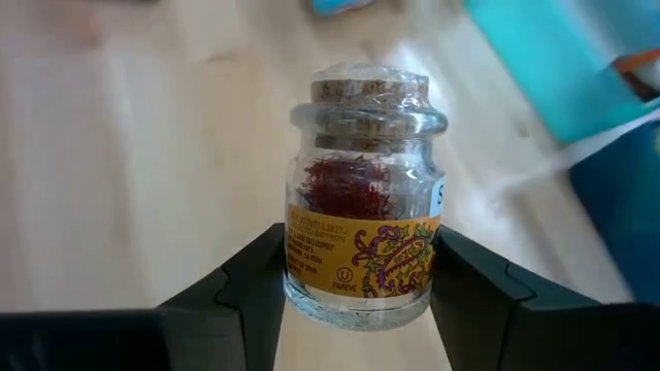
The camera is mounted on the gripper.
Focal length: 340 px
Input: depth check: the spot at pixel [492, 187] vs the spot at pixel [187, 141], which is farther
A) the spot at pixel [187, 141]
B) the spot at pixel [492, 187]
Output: B
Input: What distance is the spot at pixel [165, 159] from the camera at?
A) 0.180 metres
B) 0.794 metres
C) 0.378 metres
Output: A
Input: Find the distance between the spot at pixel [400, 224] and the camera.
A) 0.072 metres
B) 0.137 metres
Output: A
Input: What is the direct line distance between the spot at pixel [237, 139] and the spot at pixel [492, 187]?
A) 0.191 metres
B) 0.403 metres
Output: A
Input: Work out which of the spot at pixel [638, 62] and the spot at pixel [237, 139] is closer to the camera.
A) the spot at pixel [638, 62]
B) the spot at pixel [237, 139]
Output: B
